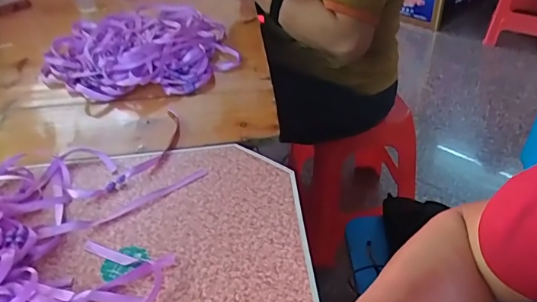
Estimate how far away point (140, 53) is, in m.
0.783
